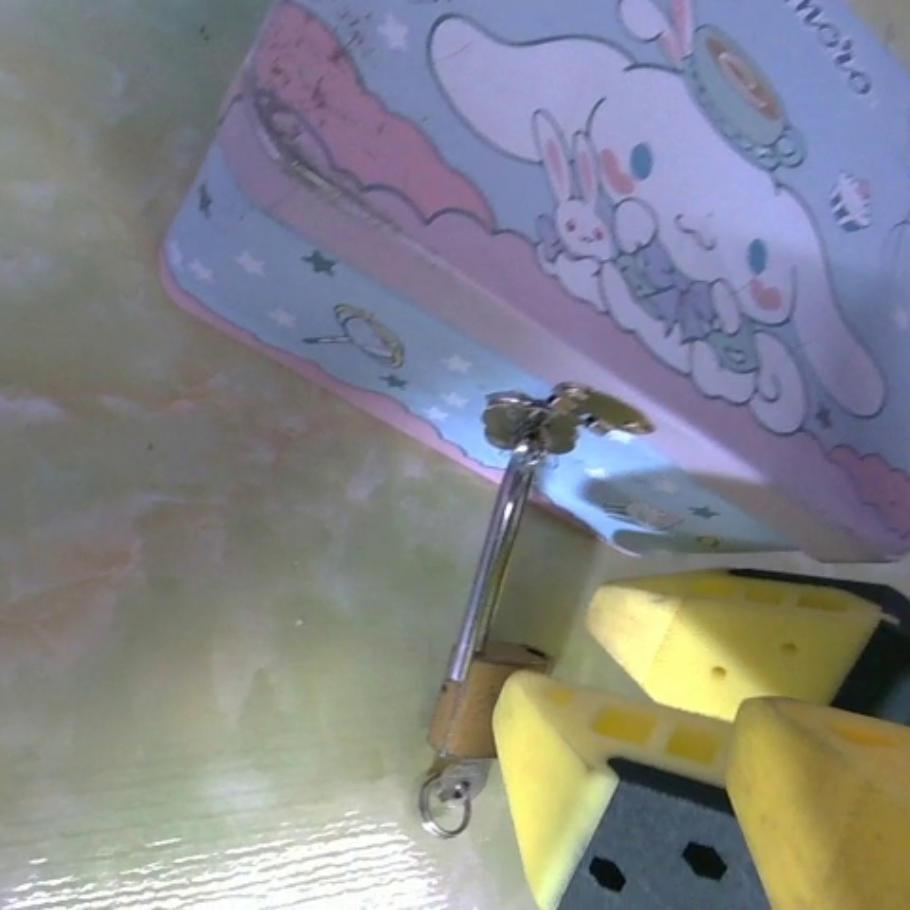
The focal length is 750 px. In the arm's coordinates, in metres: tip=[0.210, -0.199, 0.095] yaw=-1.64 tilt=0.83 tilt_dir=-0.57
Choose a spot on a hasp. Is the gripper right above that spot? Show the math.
Hasp: pixel (546, 423)
Where the gripper would land: (189, 649)
Error right in the image ≈ 0.059 m
Error up in the image ≈ 0.047 m
Image right, in the arm's axes = (cos(yaw), sin(yaw)) = (cos(-1.64), sin(-1.64)) = (-0.069, -0.998)
Image up, in the arm's axes = (-sin(yaw), cos(yaw)) = (0.998, -0.069)
Move = error right × image right + error up × image up = 0.059 × (-0.069, -0.998) + 0.047 × (0.998, -0.069) = (0.043, -0.062) m
Target = tip + move = (0.210, -0.199) + (0.043, -0.062) = (0.253, -0.261) m
Length of the move = √(0.043² + (-0.062)²) = 0.075 m
Lined up (within 0.02 m)? 0.075 ≥ 0.02, so no
